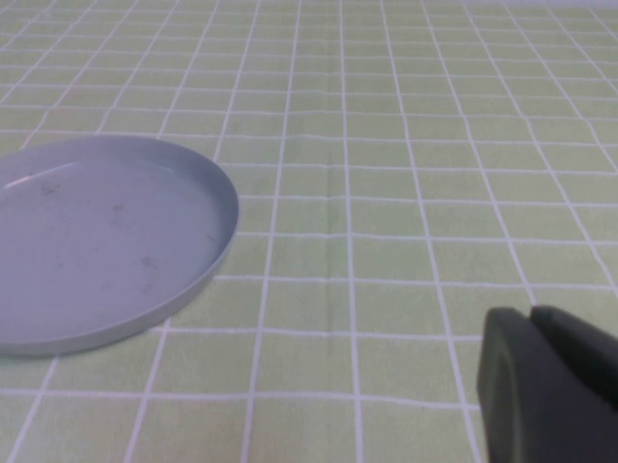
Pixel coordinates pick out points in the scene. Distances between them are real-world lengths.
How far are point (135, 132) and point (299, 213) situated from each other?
178mm

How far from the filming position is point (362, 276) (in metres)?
0.343

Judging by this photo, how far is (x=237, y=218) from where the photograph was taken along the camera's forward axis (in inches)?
14.16

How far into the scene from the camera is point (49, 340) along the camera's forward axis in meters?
0.277

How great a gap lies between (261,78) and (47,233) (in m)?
0.284

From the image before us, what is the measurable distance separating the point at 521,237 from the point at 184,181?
230 millimetres

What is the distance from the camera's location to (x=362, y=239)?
37.1cm

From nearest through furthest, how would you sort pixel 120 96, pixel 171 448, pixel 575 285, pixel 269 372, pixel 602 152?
1. pixel 171 448
2. pixel 269 372
3. pixel 575 285
4. pixel 602 152
5. pixel 120 96

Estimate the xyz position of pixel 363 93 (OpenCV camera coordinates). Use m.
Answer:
(0.059, -0.137, 0.548)

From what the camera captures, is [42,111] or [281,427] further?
[42,111]

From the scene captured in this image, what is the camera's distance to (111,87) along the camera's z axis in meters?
0.551

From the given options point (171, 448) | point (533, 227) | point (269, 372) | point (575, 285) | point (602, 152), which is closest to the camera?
point (171, 448)

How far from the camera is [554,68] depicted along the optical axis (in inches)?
23.58

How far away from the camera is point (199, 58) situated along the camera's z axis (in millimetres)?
608

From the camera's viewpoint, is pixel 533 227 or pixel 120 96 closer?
pixel 533 227

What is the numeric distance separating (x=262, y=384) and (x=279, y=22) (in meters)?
0.531

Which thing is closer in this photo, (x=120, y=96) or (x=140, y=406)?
(x=140, y=406)

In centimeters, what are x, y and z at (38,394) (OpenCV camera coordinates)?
(-12.2, 7.3, 27.3)

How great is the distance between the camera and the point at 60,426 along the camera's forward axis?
0.260 meters

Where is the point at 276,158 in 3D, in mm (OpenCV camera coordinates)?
(-19, -62, 449)

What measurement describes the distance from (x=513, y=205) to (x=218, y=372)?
0.239 m

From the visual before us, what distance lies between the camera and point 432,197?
41.1cm

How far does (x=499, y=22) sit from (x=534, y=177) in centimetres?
35.2
